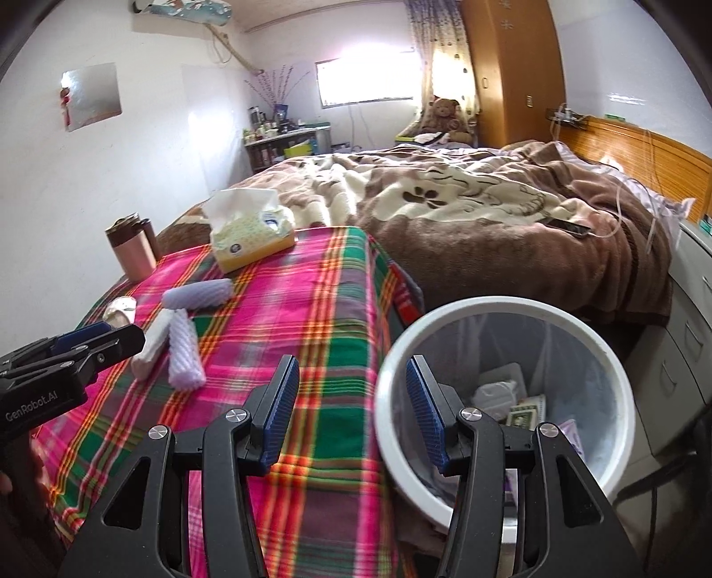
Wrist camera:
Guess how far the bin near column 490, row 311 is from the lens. 26.6 centimeters
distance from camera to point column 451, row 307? 26.5 centimeters
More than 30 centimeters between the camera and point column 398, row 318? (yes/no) yes
